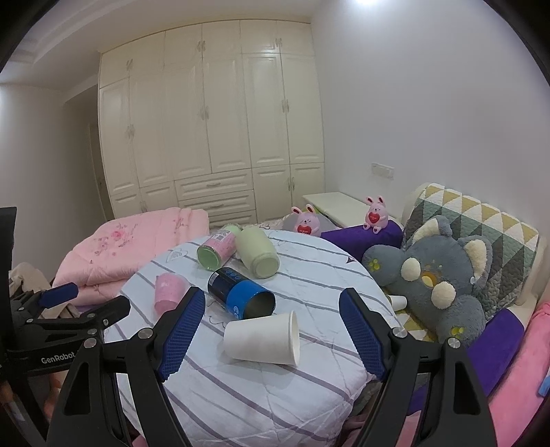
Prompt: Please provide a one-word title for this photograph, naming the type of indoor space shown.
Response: Bedroom

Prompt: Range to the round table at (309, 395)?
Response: 0.6 ft.

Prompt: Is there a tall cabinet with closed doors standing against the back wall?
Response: Yes, there is.

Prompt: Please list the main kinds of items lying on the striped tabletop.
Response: Several cups or cup-like containers

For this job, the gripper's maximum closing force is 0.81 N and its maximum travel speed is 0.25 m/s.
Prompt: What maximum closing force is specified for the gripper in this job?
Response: 0.81 N

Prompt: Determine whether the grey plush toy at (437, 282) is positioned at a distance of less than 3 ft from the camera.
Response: Yes.

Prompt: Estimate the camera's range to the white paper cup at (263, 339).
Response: About 0.7 ft.

